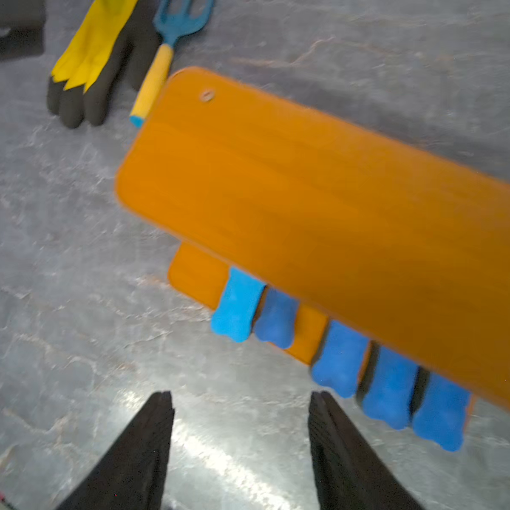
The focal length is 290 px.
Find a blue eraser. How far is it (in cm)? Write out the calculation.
Pixel: (231, 321)
Endpoints: (220, 299), (255, 312)
Apparent size = sqrt((255 - 220)^2 + (312 - 299)^2) = 37 px
Actual size: about 3.4 cm
Depth = focal length * actual size / apparent size = 290 * 3.4 / 37 = 26.6 cm
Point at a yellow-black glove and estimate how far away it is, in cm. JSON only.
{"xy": [115, 38], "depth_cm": 34.5}
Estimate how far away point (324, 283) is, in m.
0.148
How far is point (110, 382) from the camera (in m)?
0.294
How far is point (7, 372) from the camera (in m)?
0.311
